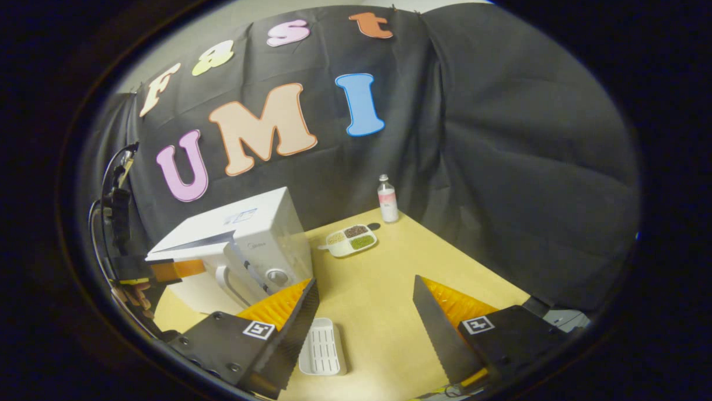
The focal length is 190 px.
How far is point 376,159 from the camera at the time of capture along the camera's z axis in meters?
0.783

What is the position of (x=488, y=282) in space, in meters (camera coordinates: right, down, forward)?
(0.305, 0.214, 0.314)

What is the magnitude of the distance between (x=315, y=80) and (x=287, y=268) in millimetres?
728

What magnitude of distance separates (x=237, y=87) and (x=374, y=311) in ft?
3.070

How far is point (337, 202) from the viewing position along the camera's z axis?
79.3cm

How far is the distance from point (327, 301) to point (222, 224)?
1.064 feet

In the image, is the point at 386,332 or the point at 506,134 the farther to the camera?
the point at 506,134

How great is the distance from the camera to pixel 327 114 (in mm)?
651

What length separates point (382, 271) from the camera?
1.523 ft

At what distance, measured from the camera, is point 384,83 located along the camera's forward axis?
0.667 metres

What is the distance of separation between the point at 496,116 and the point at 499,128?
0.062 metres

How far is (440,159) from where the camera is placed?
2.979ft

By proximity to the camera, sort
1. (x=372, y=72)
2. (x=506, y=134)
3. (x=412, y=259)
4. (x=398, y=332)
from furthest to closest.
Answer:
(x=372, y=72)
(x=506, y=134)
(x=412, y=259)
(x=398, y=332)

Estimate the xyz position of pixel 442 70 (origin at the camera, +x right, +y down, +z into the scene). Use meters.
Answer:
(0.442, -0.779, 0.673)

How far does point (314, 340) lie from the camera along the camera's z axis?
0.861 ft

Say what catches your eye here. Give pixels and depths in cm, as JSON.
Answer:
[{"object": "tabletop", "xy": [384, 293], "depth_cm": 38.7}, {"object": "round knob", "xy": [275, 276], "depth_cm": 31.2}]

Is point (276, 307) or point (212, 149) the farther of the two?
point (212, 149)

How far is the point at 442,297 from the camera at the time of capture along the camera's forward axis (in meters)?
0.099
